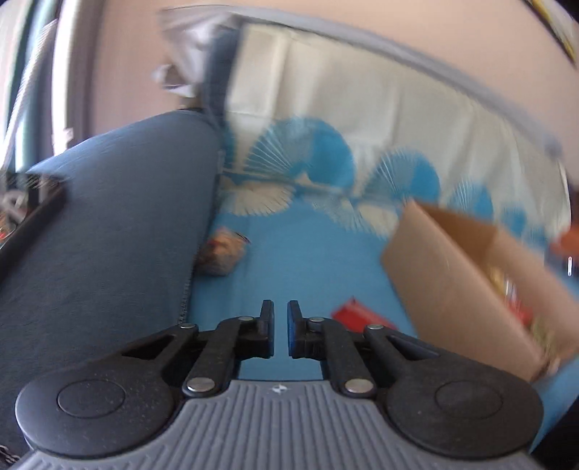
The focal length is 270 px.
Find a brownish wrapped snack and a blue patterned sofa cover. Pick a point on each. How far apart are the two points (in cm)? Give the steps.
Brownish wrapped snack: at (222, 253), depth ≈ 31.9 cm
Blue patterned sofa cover: at (308, 253), depth ≈ 43.5 cm
Difference in the image plane ≈ 11.4 cm
Depth difference = 43.5 - 31.9 = 11.6 cm
Straight-line distance = √(difference in the image plane² + depth difference²) = √(11.4² + 11.6²) = 16.3 cm
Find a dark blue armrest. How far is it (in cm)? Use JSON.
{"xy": [108, 217], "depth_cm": 14.0}
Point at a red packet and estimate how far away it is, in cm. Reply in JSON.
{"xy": [356, 316], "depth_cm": 32.4}
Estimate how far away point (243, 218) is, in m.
0.495
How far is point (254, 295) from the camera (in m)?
0.334
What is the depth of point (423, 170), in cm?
65.3
